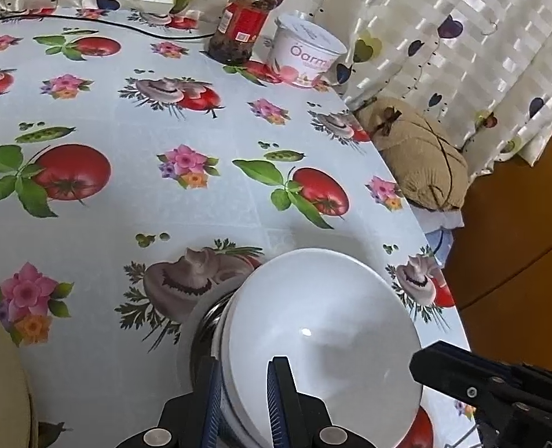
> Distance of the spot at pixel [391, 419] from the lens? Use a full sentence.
Seen from the camera, the spot at pixel [391, 419] lies at a depth of 5.6 inches.
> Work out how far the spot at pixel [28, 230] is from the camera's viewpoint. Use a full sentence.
The spot at pixel [28, 230] lies at roughly 8.3 inches from the camera.
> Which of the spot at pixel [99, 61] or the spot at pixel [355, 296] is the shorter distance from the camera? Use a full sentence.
Between the spot at pixel [99, 61] and the spot at pixel [355, 296], the one closer to the camera is the spot at pixel [355, 296].
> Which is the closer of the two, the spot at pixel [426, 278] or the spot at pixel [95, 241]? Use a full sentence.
Comparing the spot at pixel [426, 278] and the spot at pixel [95, 241], the smaller distance from the camera belongs to the spot at pixel [95, 241].
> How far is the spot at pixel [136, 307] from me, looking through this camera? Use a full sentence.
Relative to the camera, the spot at pixel [136, 307] sits at a depth of 8.5 inches.
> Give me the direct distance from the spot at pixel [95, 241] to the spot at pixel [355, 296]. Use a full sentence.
Measured in 3D, the distance from the spot at pixel [95, 241] to the spot at pixel [355, 296] is 7.0 inches.
